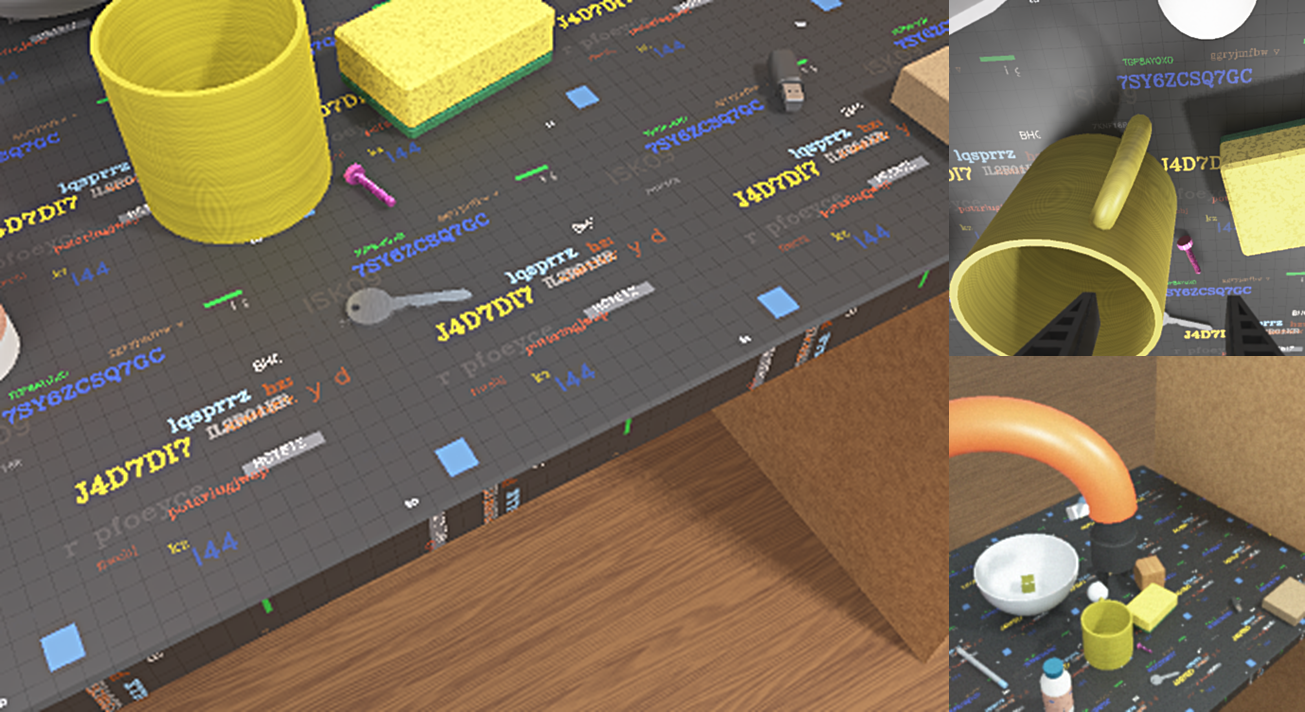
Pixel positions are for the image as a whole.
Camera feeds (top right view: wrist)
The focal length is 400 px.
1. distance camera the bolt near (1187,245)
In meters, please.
Looks like 0.243 meters.
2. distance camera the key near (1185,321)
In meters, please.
Looks like 0.293 meters.
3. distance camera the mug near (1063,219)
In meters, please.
Looks like 0.163 meters.
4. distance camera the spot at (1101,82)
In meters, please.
Looks like 0.205 meters.
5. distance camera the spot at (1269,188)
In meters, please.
Looks like 0.184 meters.
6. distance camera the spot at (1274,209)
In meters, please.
Looks like 0.190 meters.
